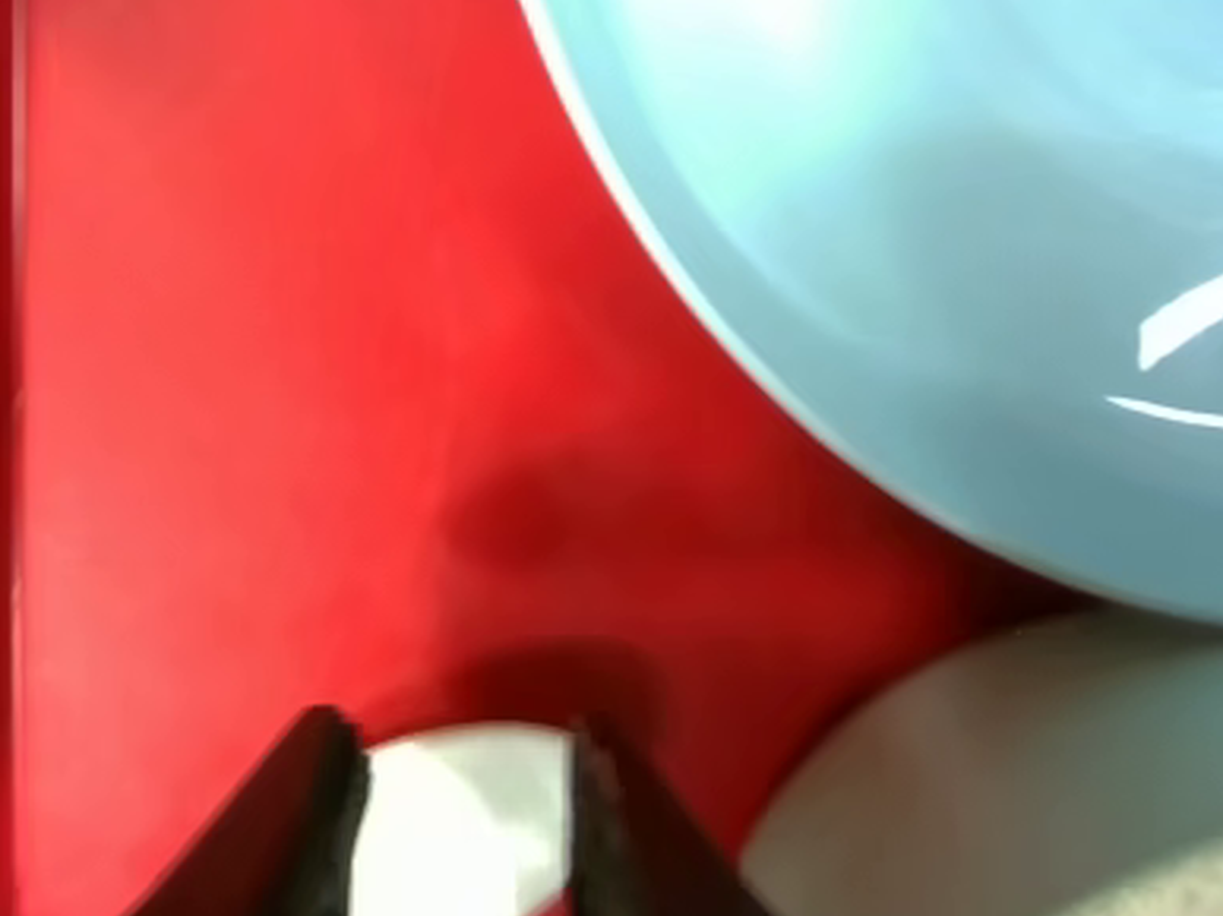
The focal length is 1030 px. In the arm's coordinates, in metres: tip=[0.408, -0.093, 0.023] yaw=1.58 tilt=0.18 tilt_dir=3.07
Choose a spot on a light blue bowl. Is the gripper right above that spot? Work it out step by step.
Light blue bowl: at (1016, 90)
Going straight down, the gripper lands at: (455, 609)
Error right in the picture ~ 0.056 m
Error up in the picture ~ 0.060 m
Picture right, in the arm's axes = (cos(yaw), sin(yaw)) = (cos(1.58), sin(1.58)) = (-0.009, 1.000)
Picture up, in the arm's axes = (-sin(yaw), cos(yaw)) = (-1.000, -0.009)
Move = error right * picture right + error up * picture up = 0.056 * (-0.009, 1.000) + 0.060 * (-1.000, -0.009) = (-0.061, 0.055) m
Target = tip + move = (0.408, -0.093) + (-0.061, 0.055) = (0.347, -0.038) m
Distance to move = sqrt((-0.061)**2 + 0.055**2) = 0.082 m
Lined up (within 0.02 m)? 0.082 >= 0.02, so no
